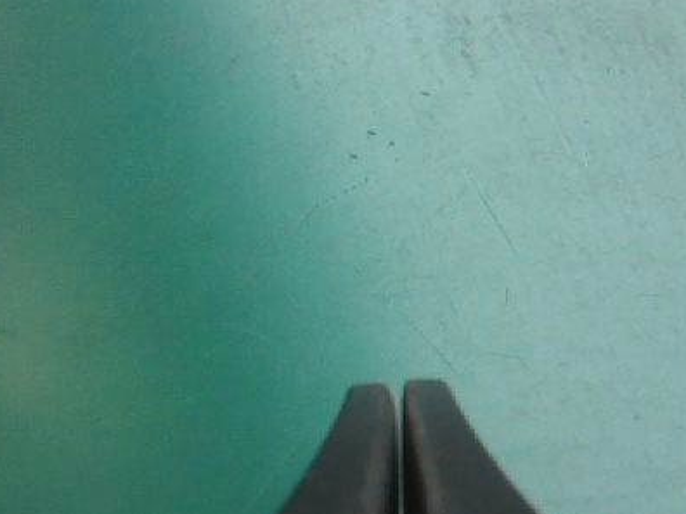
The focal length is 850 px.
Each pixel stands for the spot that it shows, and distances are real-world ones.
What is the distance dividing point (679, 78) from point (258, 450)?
21.9 cm

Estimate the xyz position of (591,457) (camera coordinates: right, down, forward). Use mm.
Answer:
(82, 66, 283)

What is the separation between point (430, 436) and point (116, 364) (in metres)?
0.246

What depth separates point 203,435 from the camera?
308 mm

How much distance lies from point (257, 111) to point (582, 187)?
0.139 meters

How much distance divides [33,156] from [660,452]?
275mm

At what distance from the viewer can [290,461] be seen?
30.0cm

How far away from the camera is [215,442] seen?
0.307 meters

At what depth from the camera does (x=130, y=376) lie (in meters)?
0.323

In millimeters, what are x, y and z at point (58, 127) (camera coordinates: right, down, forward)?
(-123, -57, 377)

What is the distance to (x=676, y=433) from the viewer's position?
0.282m

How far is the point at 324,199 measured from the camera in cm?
34.1

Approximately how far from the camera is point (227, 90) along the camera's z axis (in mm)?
371

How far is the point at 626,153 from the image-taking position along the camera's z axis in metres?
0.328

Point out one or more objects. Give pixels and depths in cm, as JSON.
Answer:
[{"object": "bare teal-green cover", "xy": [534, 108], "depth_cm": 34.3}]
